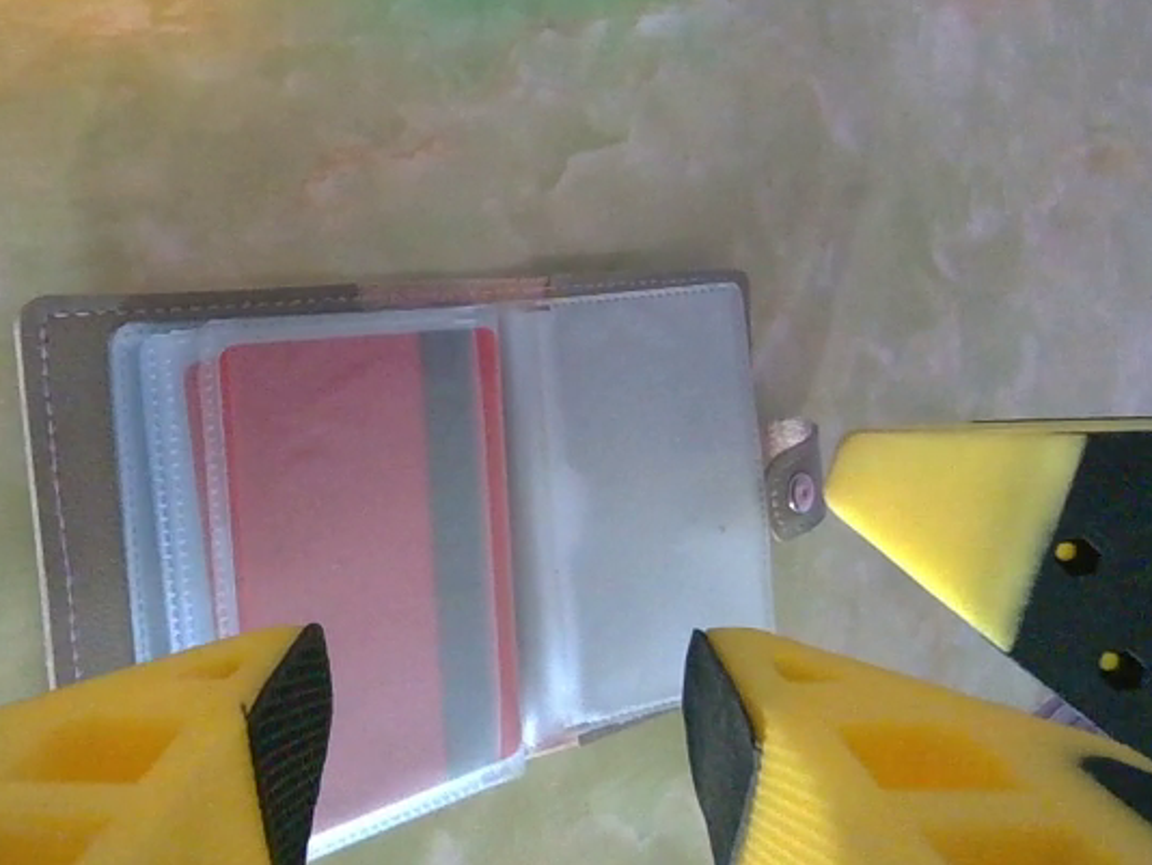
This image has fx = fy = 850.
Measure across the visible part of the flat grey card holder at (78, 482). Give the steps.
Real span ~ 10.2 cm
Edges: (413, 279), (438, 807)
Span in pixels = sqrt((438 - 413)**2 + (807 - 279)**2) = 529 px
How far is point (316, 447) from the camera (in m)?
0.148
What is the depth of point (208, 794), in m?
0.062
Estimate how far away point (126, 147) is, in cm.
14.4
